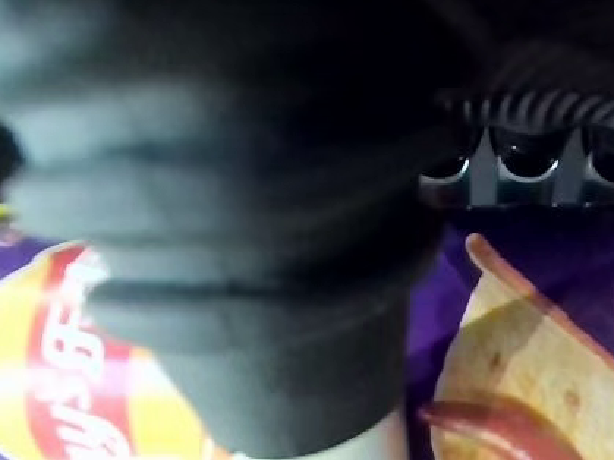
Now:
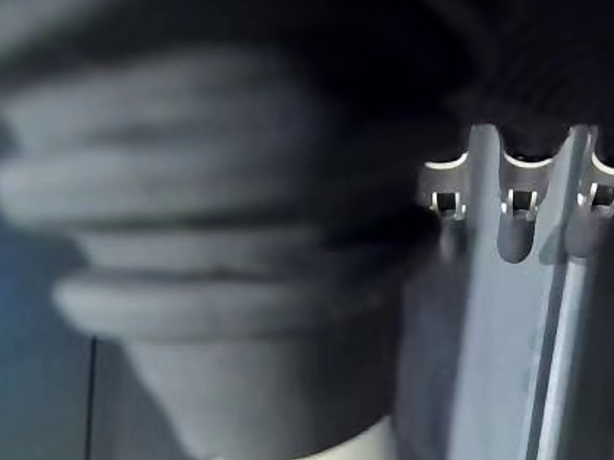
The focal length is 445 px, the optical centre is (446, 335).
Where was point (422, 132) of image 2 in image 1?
on the gripper
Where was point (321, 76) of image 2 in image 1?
on the gripper
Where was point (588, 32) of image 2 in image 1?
on the gripper
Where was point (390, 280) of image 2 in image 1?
on the gripper
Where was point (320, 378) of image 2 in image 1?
on the gripper
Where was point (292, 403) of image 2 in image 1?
on the gripper
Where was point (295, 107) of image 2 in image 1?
on the gripper
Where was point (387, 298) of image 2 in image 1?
on the gripper
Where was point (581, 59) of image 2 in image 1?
on the gripper
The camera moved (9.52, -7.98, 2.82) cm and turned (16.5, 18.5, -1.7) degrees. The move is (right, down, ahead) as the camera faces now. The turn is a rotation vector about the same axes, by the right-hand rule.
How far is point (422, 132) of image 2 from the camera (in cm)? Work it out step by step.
In image 1: it moves with the camera, so can't triangulate
Depth ≈ 6.2 cm
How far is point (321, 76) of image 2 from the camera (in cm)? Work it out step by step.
In image 1: it moves with the camera, so can't triangulate
Depth ≈ 4.9 cm
